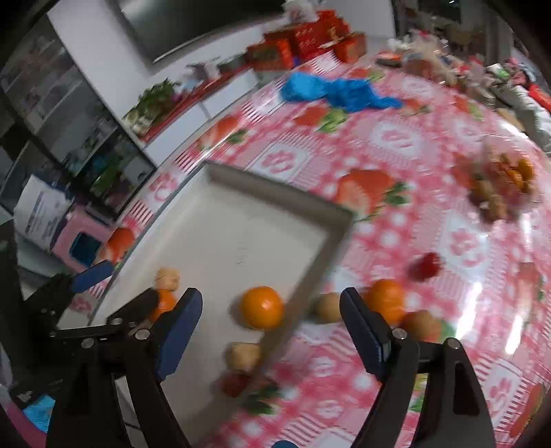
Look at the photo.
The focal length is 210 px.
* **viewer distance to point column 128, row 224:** 10.1 in.
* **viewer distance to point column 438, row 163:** 7.9 in.
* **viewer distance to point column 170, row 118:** 47.9 in.
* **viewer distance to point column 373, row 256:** 7.0 in.
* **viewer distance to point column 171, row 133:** 50.0 in.
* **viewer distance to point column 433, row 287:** 5.7 in.
